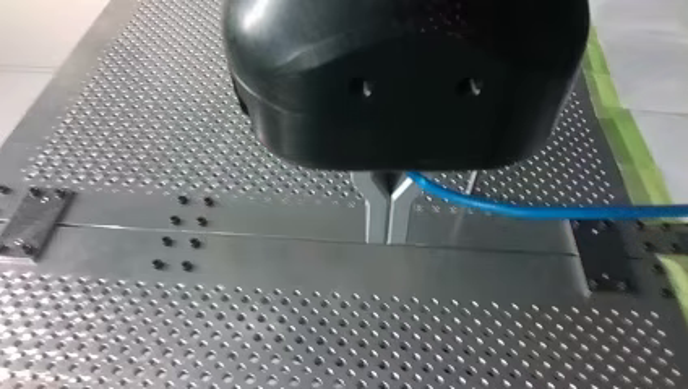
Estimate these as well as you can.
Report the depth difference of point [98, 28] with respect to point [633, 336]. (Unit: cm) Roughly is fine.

~33 centimeters

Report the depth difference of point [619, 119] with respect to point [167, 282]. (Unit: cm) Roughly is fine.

~18 centimeters

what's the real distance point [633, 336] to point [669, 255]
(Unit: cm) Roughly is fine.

~12 centimeters

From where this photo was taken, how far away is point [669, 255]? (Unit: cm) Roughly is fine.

~54 centimeters

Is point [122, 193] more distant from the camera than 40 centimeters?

yes

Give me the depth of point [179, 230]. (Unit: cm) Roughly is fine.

~55 centimeters

